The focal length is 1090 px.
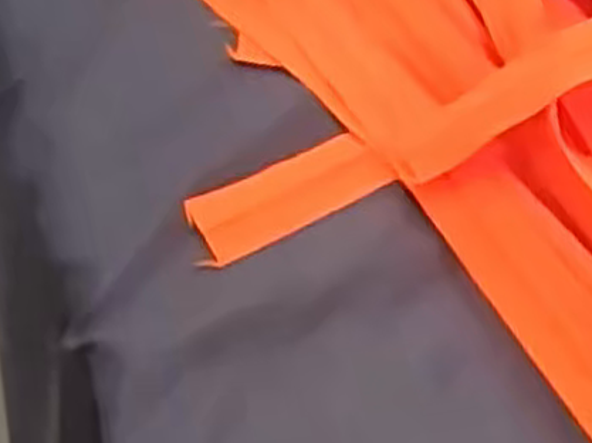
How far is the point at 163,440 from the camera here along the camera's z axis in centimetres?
40.4

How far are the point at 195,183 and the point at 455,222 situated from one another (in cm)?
11.3

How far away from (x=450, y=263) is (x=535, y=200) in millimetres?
45

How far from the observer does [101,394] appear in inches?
16.56

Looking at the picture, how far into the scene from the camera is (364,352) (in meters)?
0.44

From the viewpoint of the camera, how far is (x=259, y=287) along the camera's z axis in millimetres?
450

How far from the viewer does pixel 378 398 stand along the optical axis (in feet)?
1.40

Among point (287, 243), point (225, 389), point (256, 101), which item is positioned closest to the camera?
point (225, 389)

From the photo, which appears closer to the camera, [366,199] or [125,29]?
[366,199]

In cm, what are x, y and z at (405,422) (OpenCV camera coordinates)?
(4.1, 7.5, 42.4)

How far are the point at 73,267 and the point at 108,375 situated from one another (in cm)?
5.1

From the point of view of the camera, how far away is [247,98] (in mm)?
517

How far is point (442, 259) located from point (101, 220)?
0.480ft

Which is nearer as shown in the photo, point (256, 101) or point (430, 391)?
point (430, 391)

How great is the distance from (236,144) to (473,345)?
13.5 cm

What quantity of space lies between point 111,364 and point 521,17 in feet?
0.75

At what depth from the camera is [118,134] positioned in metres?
0.50

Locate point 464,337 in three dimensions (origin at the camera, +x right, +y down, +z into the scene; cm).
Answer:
(6.8, 4.7, 45.8)

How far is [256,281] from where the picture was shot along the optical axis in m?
0.45

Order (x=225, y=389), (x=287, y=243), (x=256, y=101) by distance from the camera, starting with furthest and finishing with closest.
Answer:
(x=256, y=101) > (x=287, y=243) > (x=225, y=389)

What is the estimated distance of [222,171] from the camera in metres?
0.48

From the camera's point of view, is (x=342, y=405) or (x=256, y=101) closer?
(x=342, y=405)

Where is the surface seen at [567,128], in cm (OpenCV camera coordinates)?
(11.0, -3.8, 45.6)
